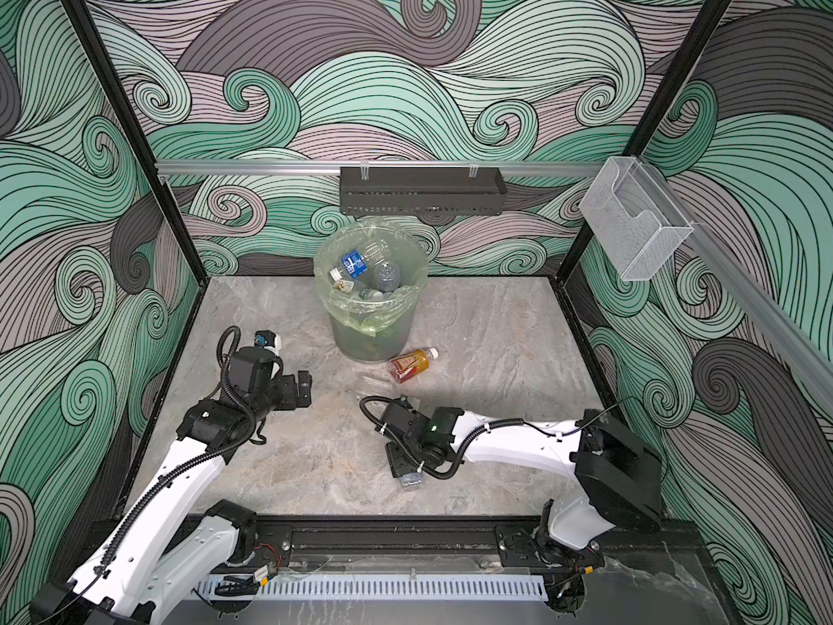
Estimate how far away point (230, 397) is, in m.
0.567
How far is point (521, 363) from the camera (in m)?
1.027
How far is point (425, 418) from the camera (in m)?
0.667
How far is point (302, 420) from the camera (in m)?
0.928
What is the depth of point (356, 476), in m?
0.841
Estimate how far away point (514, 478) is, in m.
0.838
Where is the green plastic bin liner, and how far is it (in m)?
(408, 248), 0.944 m
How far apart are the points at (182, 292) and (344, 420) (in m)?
0.652
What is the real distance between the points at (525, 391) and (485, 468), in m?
0.238
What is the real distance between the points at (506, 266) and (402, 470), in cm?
79.8
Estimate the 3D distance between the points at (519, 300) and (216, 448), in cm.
98.4
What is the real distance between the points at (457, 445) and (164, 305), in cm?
88.4
